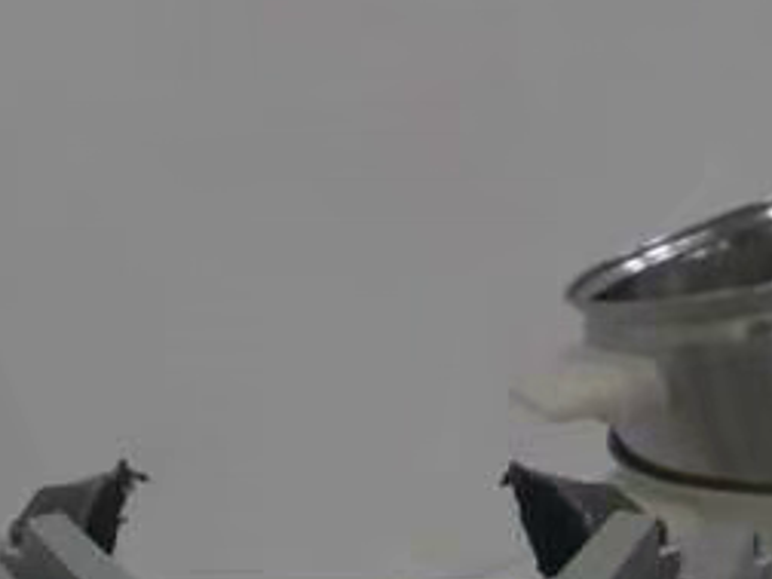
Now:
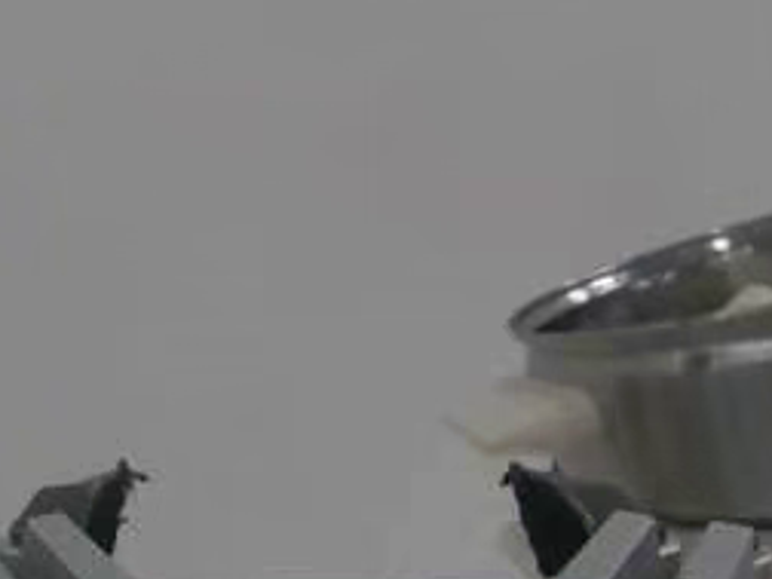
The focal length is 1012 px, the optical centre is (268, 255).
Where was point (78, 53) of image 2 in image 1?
[120, 34]
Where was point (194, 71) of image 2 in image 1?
[236, 50]
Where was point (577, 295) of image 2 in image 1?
[633, 265]
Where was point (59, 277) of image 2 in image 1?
[106, 257]
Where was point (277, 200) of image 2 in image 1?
[320, 177]
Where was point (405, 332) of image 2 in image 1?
[450, 306]
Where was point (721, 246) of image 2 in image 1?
out of view
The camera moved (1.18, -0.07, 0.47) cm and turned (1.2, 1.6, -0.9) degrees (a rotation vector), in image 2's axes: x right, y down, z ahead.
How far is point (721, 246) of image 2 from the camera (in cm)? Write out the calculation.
In image 1: out of view, so can't triangulate
Depth ≈ 52.4 cm
